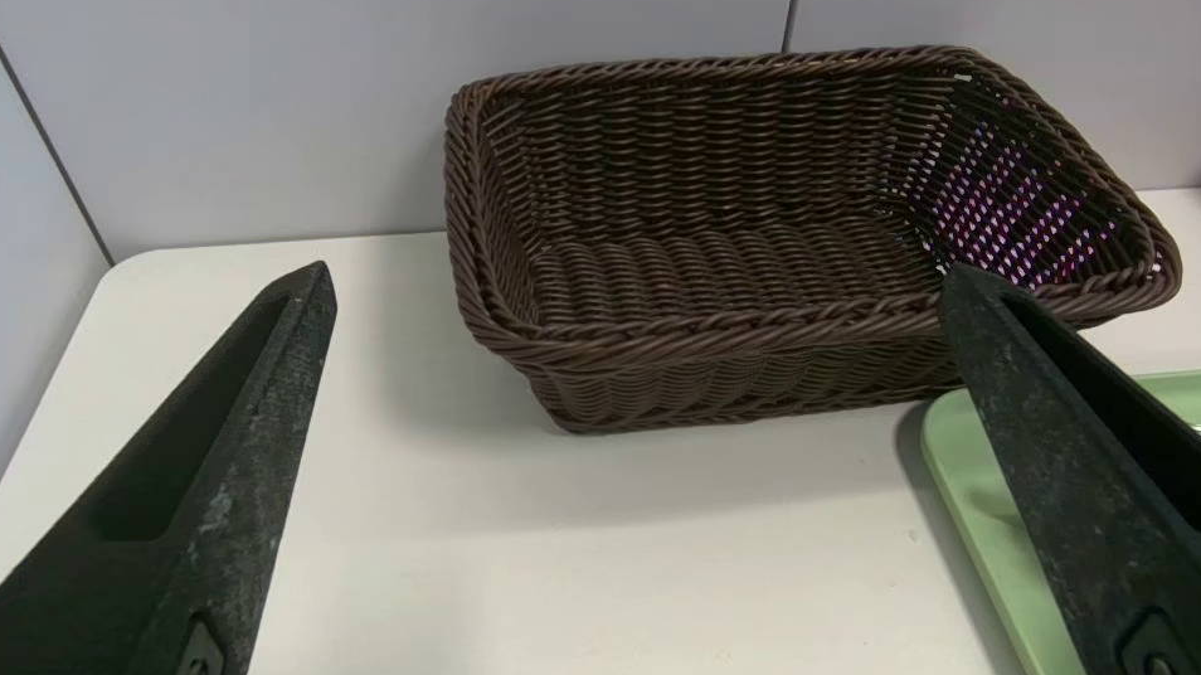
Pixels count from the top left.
Lengthwise, the brown basket comes in at around 30.0 centimeters.
The photo places the brown basket at a depth of 47.9 centimeters.
